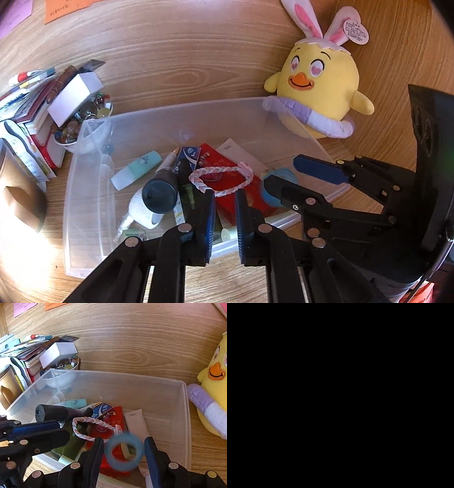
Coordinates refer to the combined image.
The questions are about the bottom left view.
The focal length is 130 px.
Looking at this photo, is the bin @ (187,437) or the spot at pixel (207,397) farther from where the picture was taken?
the spot at pixel (207,397)
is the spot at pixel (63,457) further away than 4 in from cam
yes
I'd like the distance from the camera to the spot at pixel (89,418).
approximately 18.8 cm
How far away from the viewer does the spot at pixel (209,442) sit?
approximately 16.2 cm
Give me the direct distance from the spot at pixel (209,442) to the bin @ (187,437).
approximately 11.2 cm
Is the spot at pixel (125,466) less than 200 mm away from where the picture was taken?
yes
